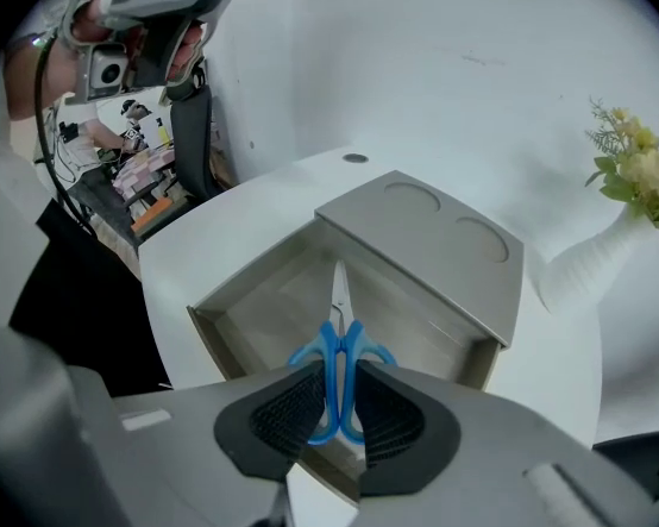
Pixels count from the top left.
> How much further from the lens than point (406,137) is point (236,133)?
Roughly 21.2 centimetres.
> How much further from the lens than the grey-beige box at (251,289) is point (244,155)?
Roughly 45.0 centimetres.
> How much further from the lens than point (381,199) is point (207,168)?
Roughly 46.7 centimetres.
